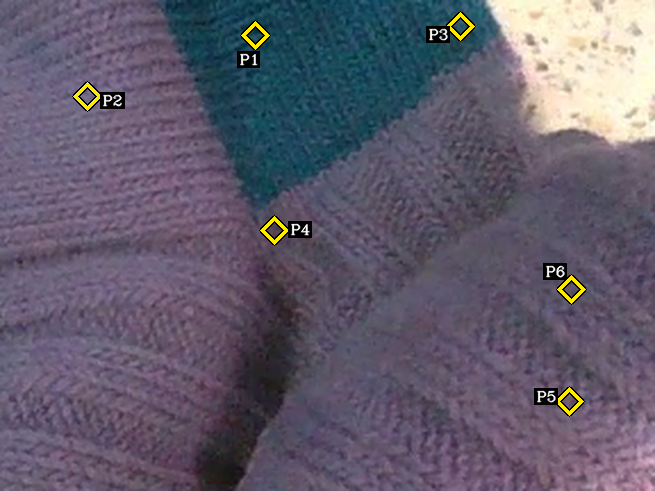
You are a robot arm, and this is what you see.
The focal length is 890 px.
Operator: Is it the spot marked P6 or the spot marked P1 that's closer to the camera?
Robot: the spot marked P6
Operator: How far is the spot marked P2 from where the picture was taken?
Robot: 0.101 m
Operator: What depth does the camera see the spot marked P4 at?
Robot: 0.103 m
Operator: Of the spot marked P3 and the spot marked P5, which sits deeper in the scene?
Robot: the spot marked P3
